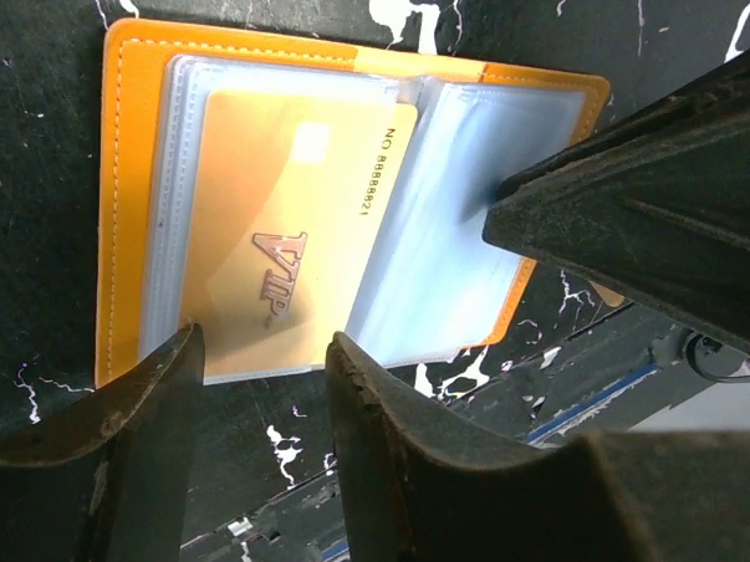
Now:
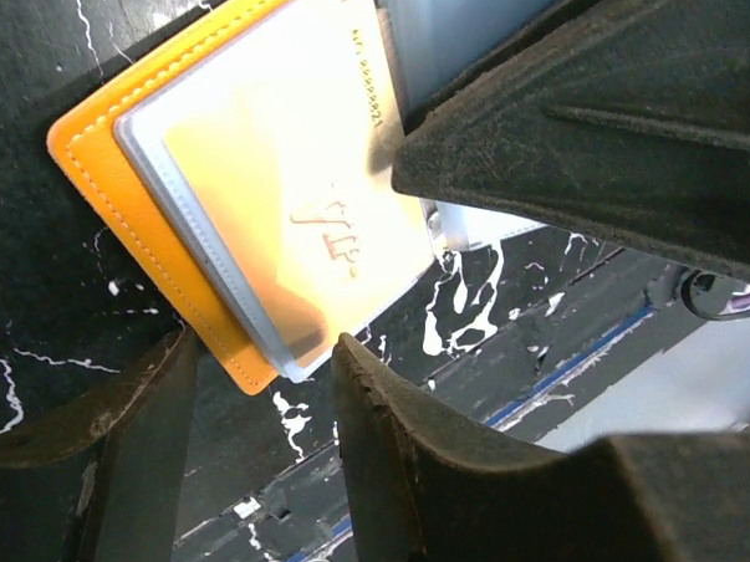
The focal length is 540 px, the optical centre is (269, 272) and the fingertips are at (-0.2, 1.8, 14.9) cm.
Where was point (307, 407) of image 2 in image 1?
[299, 440]
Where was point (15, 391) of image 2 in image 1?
[37, 411]
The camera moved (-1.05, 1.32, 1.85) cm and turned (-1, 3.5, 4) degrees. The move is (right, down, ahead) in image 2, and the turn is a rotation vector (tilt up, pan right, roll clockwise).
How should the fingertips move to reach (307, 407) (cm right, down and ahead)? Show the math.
Match in image 1: (299, 440)
Lens distortion: small
Corrected for the turn = (299, 440) rotated by (1, -3.5, -4) degrees = (277, 428)
Parallax in x = 277 - 307 = -30 px
Pixels from centre = 277 - 269 = 8 px
Depth = (focal length * move right - pixels from centre * move ahead) / parallax = (540 * (-1.05) - 8 * 1.85) / (-30) = (-567 - 14.8) / (-30) = -581.8 / (-30) = 19.4 cm
Right of the camera = (x - centre x) * depth / focal length = (307 - 269) * 19.4 / 540 = 1.4 cm
Down from the camera = (y - centre y) * depth / focal length = (407 - 272) * 19.4 / 540 = 4.8 cm
From the fingertips = (right, down, depth) - fingertips = (1.4, 4.8, 19.4) - (-0.2, 1.8, 14.9) = (1.6, 3.0, 4.5) cm
Would closing now pinch that exact spot? no
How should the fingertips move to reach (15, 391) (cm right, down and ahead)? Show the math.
Match in image 1: (37, 411)
Lens distortion: small
Corrected for the turn = (37, 411) rotated by (1, -3.5, -4) degrees = (8, 422)
Parallax in y = 422 - 391 = 31 px
Pixels from centre = 422 - 272 = 150 px
Depth = (focal length * move down - pixels from centre * move ahead) / parallax = (540 * 1.32 - 150 * 1.85) / 31 = (712.8 - 277.5) / 31 = 435.3 / 31 = 14.0 cm
Right of the camera = (x - centre x) * depth / focal length = (15 - 269) * 14.0 / 540 = -6.6 cm
Down from the camera = (y - centre y) * depth / focal length = (391 - 272) * 14.0 / 540 = 3.1 cm
From the fingertips = (right, down, depth) - fingertips = (-6.6, 3.1, 14.0) - (-0.2, 1.8, 14.9) = (-6.4, 1.3, -0.9) cm
Would closing now pinch that exact spot? no
